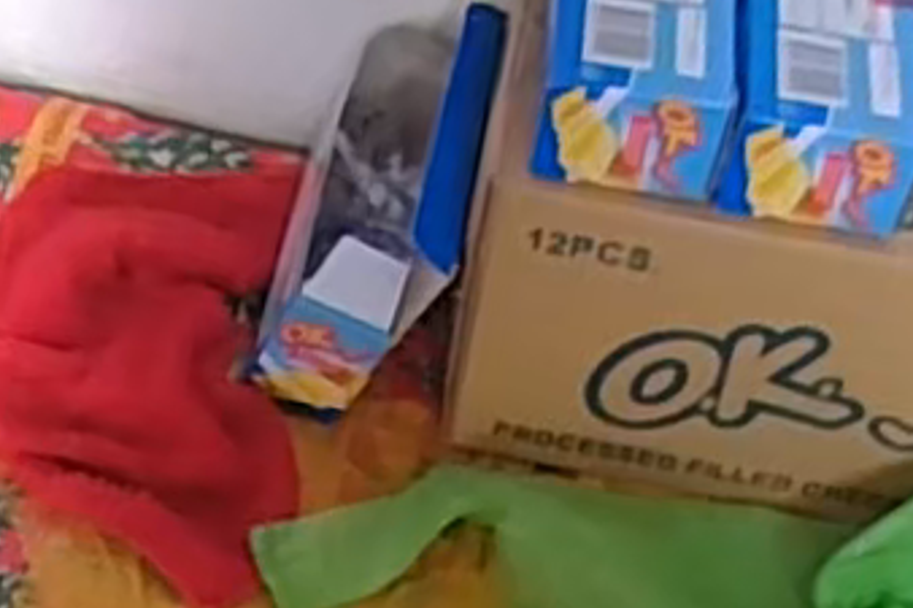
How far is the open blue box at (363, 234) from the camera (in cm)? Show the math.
Endpoints: (470, 3), (342, 412)
True span ≈ 19.0 cm
Apparent span = sqrt((470 - 342)^2 + (412 - 3)^2) = 429 px
Focal length ≈ 1690 px
Distance from the camera = focal length * true span / apparent span = 1690 * 19.0 / 429 = 74.8 cm
